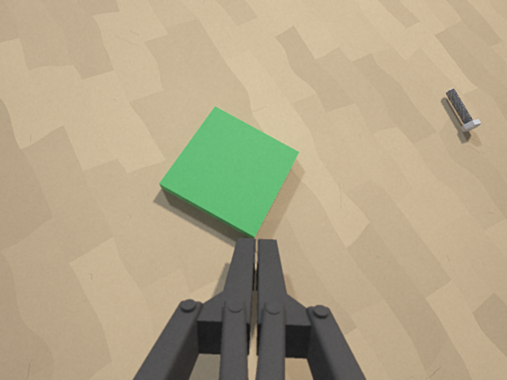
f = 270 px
Query: Are you pointing at the tile at pixel column 230, row 172 closely enough that the miss is under 2 inches?
Result: Yep.
Query: Which way is the bolt at pixel column 462, row 112 from the fingertips, left or right, and how far? Answer in inches. Digits only. Use signs: + is right.
Result: 5.5
Query: tool tip to the point at column 101, row 129, distance please
Answer in inches. Digits only.
Result: 4.3
Query: Is the point at column 145, row 113 found on the right side of the jaws from the camera's view?
Result: Nope.
Query: In the tool frame, what's the up-or-down component of the offset to the bolt at pixel column 462, row 112 from the tool axis? Answer in inches. Digits only. Use signs: + is up.
Result: 2.4
Query: How far left or right of the fingertips is the point at column 505, row 91? Answer in inches. Digits only. Positive means right.
Result: 7.4
